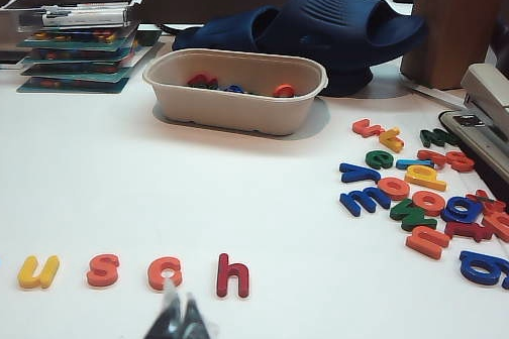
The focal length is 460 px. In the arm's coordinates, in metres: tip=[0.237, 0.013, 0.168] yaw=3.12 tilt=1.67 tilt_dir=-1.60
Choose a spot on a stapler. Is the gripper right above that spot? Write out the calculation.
Stapler: pixel (506, 127)
Going straight down, the gripper lands: below the picture
Gap right in the picture ≈ 0.238 m
Gap up in the picture ≈ 0.285 m
Picture right, in the arm's axes = (cos(yaw), sin(yaw)) = (cos(3.12), sin(3.12)) = (-1.000, 0.022)
Picture up, in the arm's axes = (-sin(yaw), cos(yaw)) = (-0.022, -1.000)
Move = gap right × picture right + gap up × picture up = 0.238 × (-1.000, 0.022) + 0.285 × (-0.022, -1.000) = (-0.244, -0.280) m
Goal = tip + move = (0.237, 0.013) + (-0.244, -0.280) = (-0.007, -0.267) m
Length of the move = √((-0.244)² + (-0.280)²) = 0.371 m
Lined up (within 0.02 m)? 0.371 ≥ 0.02, so no
